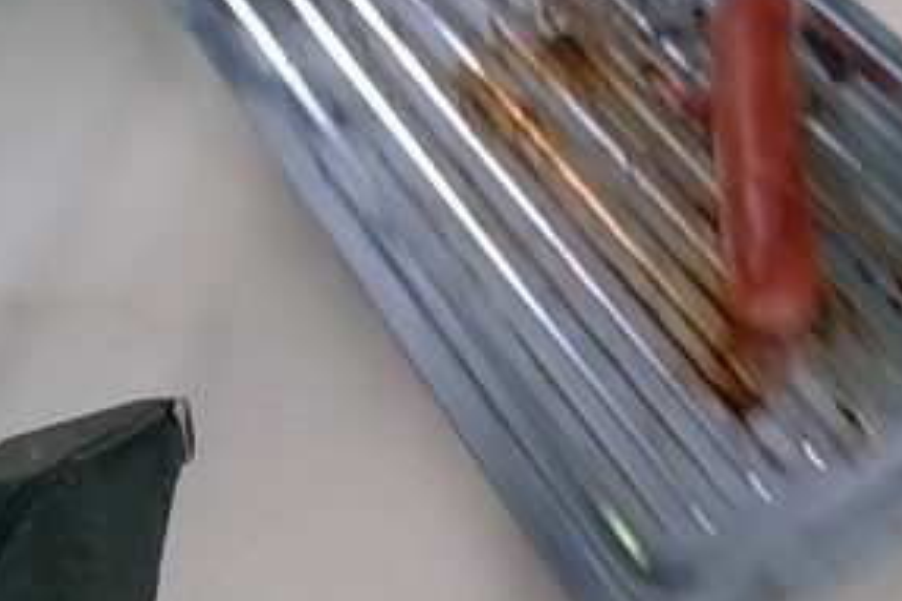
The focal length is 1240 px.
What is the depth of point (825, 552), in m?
0.22
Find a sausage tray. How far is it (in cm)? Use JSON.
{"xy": [454, 11], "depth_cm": 30.3}
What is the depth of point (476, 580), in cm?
21.7
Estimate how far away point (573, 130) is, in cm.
27.6
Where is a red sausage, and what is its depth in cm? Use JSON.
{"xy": [755, 89], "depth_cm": 26.6}
